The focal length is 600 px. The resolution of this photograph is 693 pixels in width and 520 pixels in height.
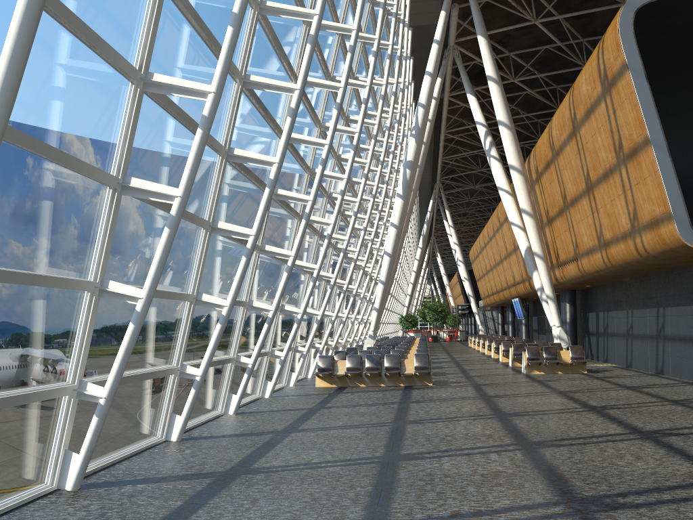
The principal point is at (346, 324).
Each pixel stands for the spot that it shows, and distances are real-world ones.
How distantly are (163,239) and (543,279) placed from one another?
19.4 metres

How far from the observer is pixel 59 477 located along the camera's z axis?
6.42 metres

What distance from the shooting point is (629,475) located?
20.9 feet

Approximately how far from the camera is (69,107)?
17.6ft

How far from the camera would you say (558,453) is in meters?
7.55

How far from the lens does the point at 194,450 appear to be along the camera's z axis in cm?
830

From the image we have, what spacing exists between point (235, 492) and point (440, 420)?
16.7 ft

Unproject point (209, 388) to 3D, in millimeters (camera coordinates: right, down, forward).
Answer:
(-2492, 1167, 10851)

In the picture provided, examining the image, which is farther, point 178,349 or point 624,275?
point 624,275

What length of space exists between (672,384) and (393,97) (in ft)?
39.1

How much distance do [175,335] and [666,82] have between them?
51.2 feet

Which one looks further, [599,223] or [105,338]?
[599,223]

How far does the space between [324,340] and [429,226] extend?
139ft

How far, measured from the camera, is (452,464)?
7.11 metres

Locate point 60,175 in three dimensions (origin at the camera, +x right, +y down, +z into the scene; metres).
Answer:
(-2.61, -1.37, 5.45)

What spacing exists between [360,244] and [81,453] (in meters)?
14.2

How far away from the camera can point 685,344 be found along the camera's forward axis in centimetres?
1605

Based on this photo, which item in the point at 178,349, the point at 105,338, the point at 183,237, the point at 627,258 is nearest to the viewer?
the point at 105,338

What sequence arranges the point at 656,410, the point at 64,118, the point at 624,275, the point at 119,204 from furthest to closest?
the point at 624,275, the point at 656,410, the point at 119,204, the point at 64,118

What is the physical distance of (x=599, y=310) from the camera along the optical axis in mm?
23848

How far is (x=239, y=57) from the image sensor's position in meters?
8.80

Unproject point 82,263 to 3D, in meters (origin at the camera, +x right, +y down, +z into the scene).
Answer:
(-2.70, -0.62, 6.10)
